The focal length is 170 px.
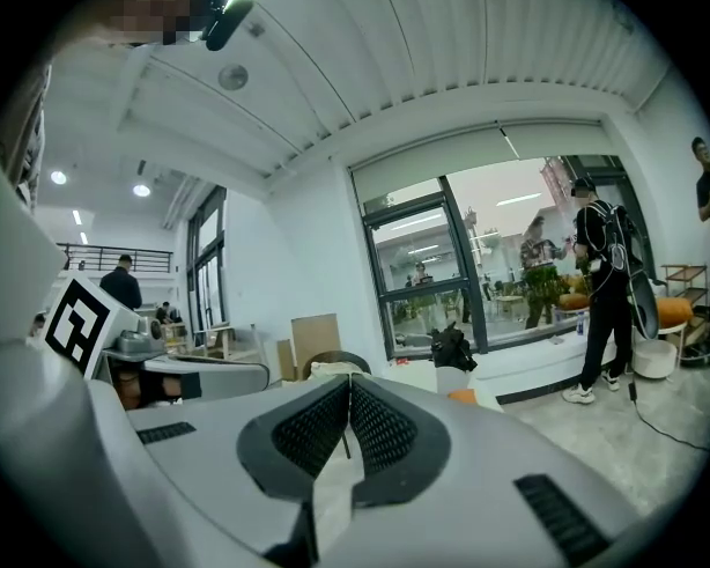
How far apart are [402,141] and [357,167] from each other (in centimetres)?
57.3

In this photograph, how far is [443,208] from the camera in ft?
5.012

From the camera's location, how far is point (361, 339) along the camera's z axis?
5.055 ft

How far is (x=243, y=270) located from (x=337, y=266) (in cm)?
165.7

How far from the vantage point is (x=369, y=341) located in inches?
59.22

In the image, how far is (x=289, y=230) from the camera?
6.355 feet

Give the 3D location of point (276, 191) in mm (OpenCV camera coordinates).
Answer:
(-1046, -1252, 2072)

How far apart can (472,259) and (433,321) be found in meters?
0.691

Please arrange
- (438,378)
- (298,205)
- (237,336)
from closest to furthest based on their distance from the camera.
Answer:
(438,378)
(298,205)
(237,336)

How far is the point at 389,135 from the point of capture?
1.471m

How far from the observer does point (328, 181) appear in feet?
5.654

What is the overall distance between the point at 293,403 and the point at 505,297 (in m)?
1.887

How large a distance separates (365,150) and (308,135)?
668 mm

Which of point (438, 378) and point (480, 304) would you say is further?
point (480, 304)

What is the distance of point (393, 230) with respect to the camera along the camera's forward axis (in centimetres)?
174.9

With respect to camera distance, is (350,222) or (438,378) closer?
(438,378)

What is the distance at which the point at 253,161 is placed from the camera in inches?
67.88

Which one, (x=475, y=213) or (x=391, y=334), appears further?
(x=391, y=334)

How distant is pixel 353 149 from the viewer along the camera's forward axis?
1.628 metres

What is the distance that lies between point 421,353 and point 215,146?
314.2cm

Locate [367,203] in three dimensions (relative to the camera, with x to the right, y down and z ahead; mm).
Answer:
(136, -900, 1832)

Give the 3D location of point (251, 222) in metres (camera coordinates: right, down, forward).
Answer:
(-1.539, -0.921, 2.294)

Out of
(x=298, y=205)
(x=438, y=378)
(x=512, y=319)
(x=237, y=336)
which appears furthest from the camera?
(x=237, y=336)
